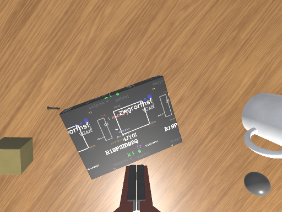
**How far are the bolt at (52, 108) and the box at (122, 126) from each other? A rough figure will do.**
11 centimetres

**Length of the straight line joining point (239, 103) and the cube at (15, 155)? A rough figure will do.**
36 centimetres

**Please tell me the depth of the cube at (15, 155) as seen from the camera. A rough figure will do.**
21 centimetres

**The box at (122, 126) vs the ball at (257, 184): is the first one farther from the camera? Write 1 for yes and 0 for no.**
0

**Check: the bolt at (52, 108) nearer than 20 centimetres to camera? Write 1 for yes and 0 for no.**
0

